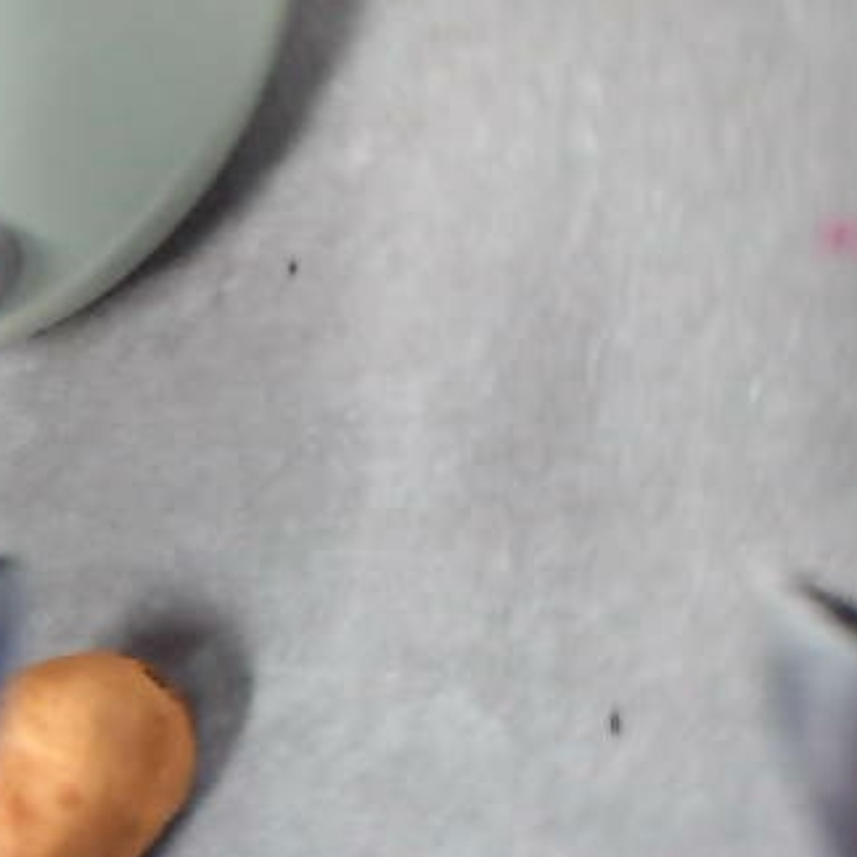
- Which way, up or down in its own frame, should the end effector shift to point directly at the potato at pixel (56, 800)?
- It's down.
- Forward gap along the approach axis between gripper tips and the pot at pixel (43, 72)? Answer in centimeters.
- The pot at pixel (43, 72) is 19.8 centimeters ahead.
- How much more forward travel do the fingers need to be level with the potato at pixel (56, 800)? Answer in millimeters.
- Roughly 119 millimeters ahead of the tips.
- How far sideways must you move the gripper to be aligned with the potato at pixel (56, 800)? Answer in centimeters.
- Roughly 8.6 centimeters left.
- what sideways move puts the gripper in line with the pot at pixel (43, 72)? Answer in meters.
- Approximately 0.093 meters left.
